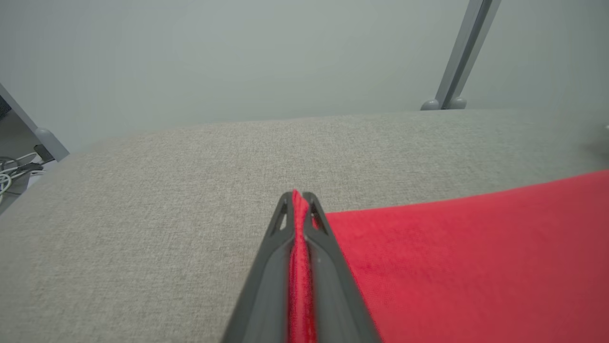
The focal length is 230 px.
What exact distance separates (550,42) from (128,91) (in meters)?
0.915

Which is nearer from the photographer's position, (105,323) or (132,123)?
(105,323)

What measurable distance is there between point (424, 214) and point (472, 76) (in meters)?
0.542

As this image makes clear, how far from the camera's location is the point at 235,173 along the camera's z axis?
20.7 centimetres

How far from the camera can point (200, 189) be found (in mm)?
194

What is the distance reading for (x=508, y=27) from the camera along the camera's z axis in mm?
444

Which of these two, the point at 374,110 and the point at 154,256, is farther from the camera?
the point at 374,110

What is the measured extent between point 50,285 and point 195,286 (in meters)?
0.102

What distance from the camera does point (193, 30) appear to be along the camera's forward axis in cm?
41.8

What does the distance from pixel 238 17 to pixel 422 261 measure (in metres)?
0.478

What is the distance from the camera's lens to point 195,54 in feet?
1.466

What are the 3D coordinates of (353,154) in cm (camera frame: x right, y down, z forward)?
(4.6, -2.7, 21.8)

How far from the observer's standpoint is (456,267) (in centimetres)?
12.6

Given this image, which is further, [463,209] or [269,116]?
[269,116]

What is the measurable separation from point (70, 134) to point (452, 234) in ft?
2.660

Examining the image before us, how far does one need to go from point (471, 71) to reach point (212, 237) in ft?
2.072

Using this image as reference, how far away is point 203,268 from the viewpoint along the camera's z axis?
141 mm

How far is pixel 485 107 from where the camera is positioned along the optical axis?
0.570 meters

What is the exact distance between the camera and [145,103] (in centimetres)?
51.0

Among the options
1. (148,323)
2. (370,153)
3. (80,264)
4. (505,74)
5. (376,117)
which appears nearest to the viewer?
(148,323)

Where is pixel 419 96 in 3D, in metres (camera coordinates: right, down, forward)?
(0.268, -0.200, 0.535)

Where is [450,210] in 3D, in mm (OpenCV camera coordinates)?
(100, 19, 156)

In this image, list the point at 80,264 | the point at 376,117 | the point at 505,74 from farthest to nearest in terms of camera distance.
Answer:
the point at 505,74 → the point at 376,117 → the point at 80,264
